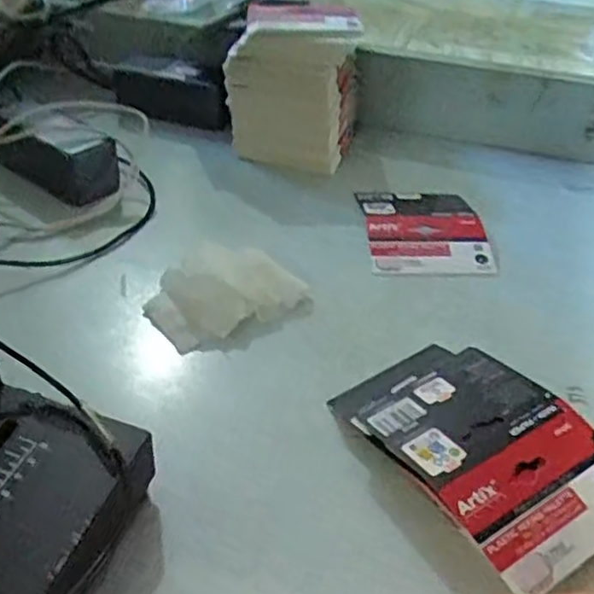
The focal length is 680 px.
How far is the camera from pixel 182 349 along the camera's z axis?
18.27 inches

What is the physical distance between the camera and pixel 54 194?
606 millimetres

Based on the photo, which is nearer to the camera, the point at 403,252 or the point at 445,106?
the point at 403,252

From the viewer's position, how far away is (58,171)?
59.9 centimetres

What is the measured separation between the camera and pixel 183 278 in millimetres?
496

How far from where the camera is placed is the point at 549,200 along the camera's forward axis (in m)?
0.653

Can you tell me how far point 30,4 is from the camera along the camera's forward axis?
779 mm

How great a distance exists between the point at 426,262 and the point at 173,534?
30.6cm

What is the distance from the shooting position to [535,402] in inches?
15.65

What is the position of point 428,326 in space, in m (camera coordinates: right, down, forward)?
(0.095, 0.021, 0.499)

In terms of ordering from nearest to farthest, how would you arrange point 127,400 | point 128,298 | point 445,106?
point 127,400
point 128,298
point 445,106

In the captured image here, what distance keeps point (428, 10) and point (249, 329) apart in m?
0.636

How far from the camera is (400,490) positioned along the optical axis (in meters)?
0.382

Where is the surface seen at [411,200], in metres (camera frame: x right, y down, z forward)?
(0.106, -0.089, 0.635)

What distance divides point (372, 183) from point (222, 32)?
0.261 meters

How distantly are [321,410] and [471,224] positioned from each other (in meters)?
0.249

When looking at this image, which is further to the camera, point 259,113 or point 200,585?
point 259,113

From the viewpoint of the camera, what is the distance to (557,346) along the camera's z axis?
1.606 feet

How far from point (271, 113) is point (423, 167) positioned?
16.5 centimetres

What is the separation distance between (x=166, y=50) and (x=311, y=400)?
50.6 centimetres

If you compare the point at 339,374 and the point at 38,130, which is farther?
the point at 38,130

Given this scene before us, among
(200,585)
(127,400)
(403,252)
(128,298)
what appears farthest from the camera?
(403,252)

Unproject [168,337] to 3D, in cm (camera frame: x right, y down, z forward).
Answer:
(-8.9, 2.8, 47.0)
